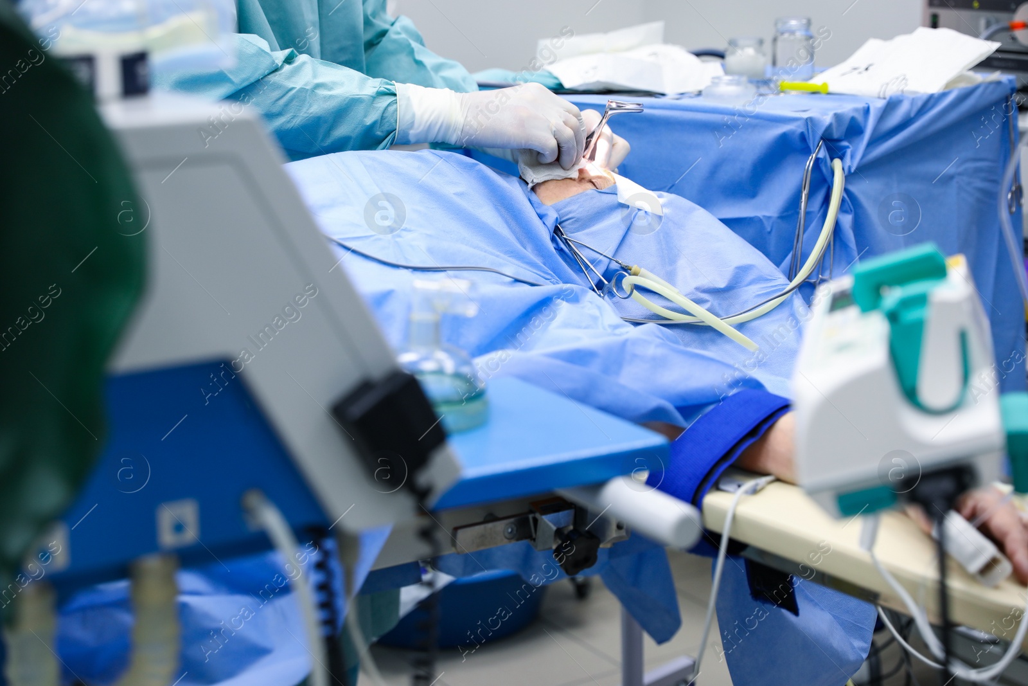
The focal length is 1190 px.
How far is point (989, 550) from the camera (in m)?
0.899
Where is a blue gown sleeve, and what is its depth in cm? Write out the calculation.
Pixel: (298, 99)
Opposite edges: (160, 79), (395, 123)
Span in the image = sqrt((395 - 160)^2 + (123 - 79)^2) = 239 px
Physical span: about 32.6 cm
Depth = focal length * physical span / span in the image = 1190 * 32.6 / 239 = 162.3 cm
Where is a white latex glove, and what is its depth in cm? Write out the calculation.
Pixel: (493, 120)
Opposite edges: (398, 108), (585, 130)
Span in the image = sqrt((585 - 398)^2 + (130 - 108)^2) = 188 px
Physical span: about 26.2 cm
Depth = focal length * physical span / span in the image = 1190 * 26.2 / 188 = 165.8 cm
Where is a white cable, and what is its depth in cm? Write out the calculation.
Pixel: (722, 562)
Opposite edges: (693, 675), (748, 481)
Span in the image = sqrt((748 - 693)^2 + (675 - 481)^2) = 202 px
Physical span: about 17.6 cm
Depth = focal length * physical span / span in the image = 1190 * 17.6 / 202 = 103.7 cm
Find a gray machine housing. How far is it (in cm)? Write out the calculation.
Pixel: (253, 292)
Opposite edges: (139, 98), (389, 521)
Span in the image = sqrt((389 - 139)^2 + (521 - 98)^2) = 491 px
Physical span: about 32.4 cm
Depth = focal length * physical span / span in the image = 1190 * 32.4 / 491 = 78.5 cm
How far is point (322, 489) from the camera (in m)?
0.816
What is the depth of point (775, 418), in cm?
108.8
